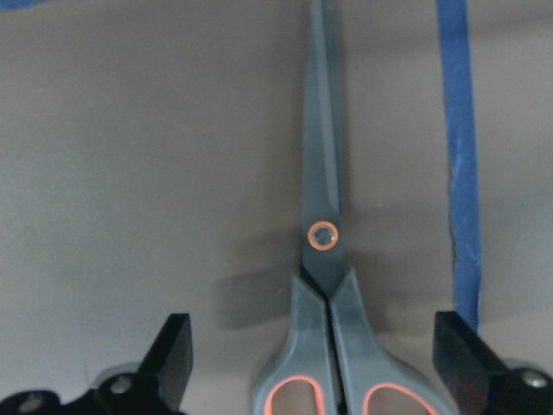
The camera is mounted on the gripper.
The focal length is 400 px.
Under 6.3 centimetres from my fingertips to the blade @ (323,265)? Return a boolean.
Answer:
true
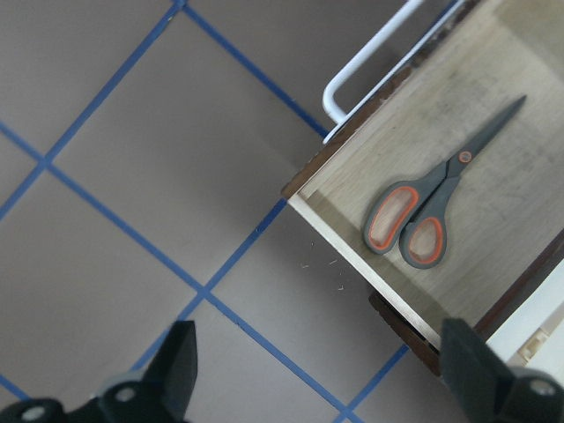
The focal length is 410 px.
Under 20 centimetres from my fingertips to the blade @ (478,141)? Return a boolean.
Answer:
false
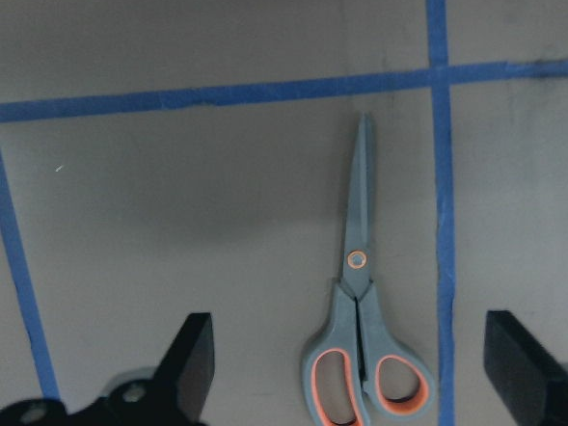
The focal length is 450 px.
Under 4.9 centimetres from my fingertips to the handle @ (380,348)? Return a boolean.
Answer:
false
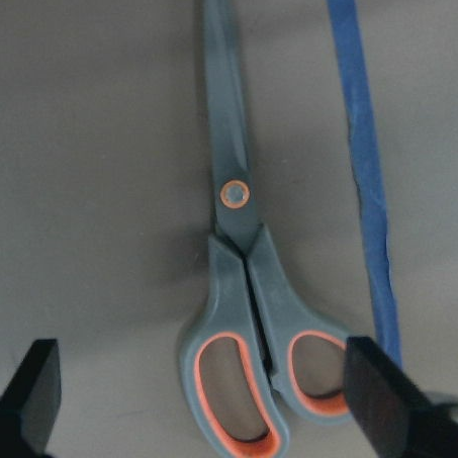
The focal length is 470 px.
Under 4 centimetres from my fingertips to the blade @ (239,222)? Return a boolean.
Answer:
false
